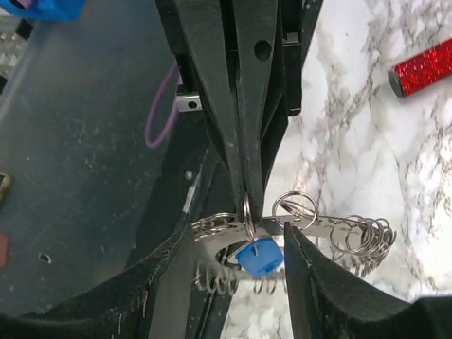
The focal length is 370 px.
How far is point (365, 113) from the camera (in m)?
0.454
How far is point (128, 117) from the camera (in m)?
0.562
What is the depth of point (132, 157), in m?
0.537
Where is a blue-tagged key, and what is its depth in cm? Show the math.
Location: (261, 258)
Edge pixels: (245, 269), (278, 246)
Size in pixels = sqrt((278 - 245)^2 + (269 - 246)^2) = 40 px
True size ≈ 2.0 cm
Distance = focal length * true size / size in pixels = 370 * 2.0 / 40 = 18.5 cm
